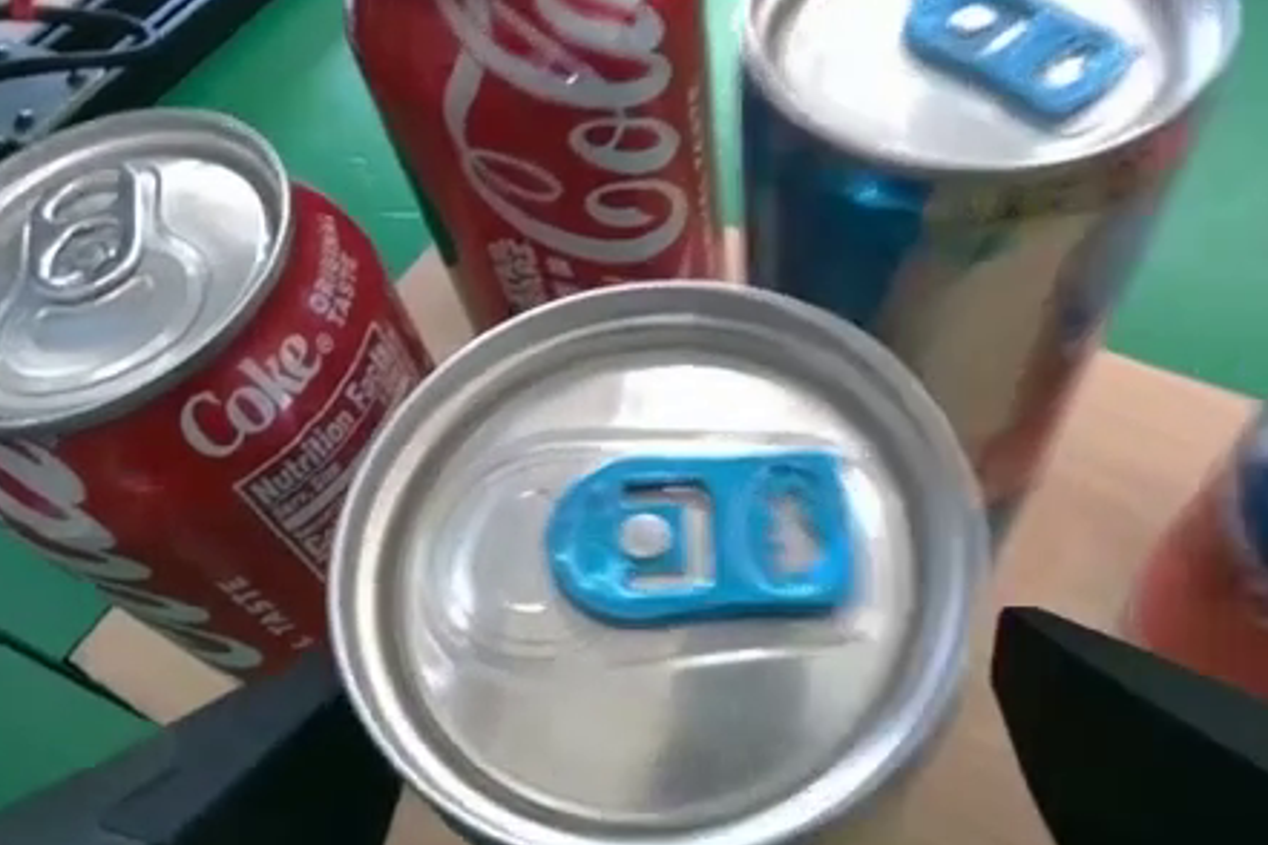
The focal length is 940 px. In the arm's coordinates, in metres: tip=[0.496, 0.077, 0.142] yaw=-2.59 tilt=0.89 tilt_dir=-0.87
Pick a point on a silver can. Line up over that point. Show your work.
Silver can: pixel (662, 561)
Going straight down, the gripper lands at: (737, 663)
Offset right in the picture ≈ -0.003 m
Offset up in the picture ≈ -0.003 m
Picture right, in the arm's axes = (cos(yaw), sin(yaw)) = (cos(-2.59), sin(-2.59)) = (-0.852, -0.524)
Picture up, in the arm's axes = (-sin(yaw), cos(yaw)) = (0.524, -0.852)
Move = offset right × picture right + offset up × picture up = -0.003 × (-0.852, -0.524) + (-0.003) × (0.524, -0.852) = (0.001, 0.004) m
Goal = tip + move = (0.496, 0.077) + (0.001, 0.004) = (0.497, 0.081) m
Length of the move = √(0.001² + 0.004²) = 0.004 m
Already lined up (within 0.02 m)? 0.004 < 0.02, so yes
